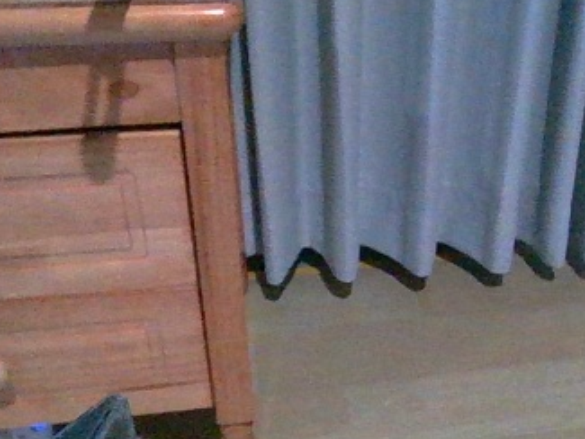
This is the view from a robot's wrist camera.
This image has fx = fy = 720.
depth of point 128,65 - 0.560 m
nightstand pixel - 0,182
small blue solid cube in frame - No
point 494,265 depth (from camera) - 0.999 m
